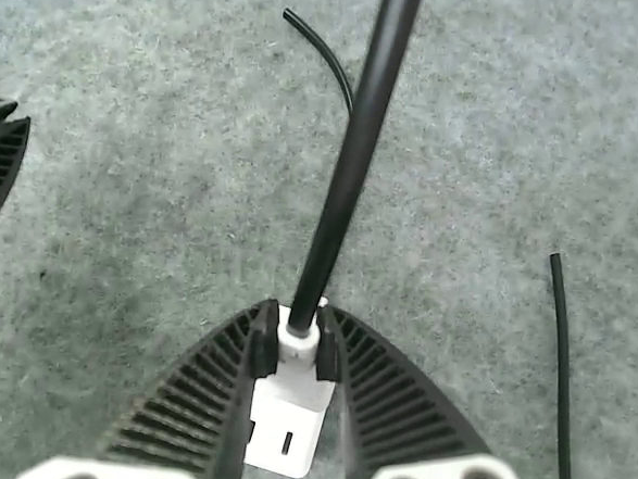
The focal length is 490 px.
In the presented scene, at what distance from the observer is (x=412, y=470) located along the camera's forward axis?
75 mm

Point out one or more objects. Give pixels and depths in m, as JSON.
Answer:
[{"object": "plug", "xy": [286, 418], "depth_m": 0.166}]

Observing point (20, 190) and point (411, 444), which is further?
point (20, 190)

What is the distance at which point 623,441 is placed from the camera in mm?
173

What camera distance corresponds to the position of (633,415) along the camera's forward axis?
0.175 m

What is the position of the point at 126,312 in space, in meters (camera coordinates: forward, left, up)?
(0.192, 0.075, -0.028)

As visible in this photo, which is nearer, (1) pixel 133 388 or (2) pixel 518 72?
(1) pixel 133 388

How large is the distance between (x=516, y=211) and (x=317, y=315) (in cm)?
11.5

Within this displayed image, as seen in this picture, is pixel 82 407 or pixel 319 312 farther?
pixel 82 407

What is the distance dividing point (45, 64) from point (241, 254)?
0.135 meters

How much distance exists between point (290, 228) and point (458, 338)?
0.079m

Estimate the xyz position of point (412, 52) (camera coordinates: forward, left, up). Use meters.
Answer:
(0.233, -0.044, 0.088)

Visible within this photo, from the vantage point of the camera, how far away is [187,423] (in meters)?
0.088

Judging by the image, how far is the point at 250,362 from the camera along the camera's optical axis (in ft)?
0.361

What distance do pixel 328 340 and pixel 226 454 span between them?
37 mm

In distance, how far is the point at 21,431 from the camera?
0.179 meters

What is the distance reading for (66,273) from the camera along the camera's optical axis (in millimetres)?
198

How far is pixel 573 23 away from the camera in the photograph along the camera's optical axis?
23.6cm
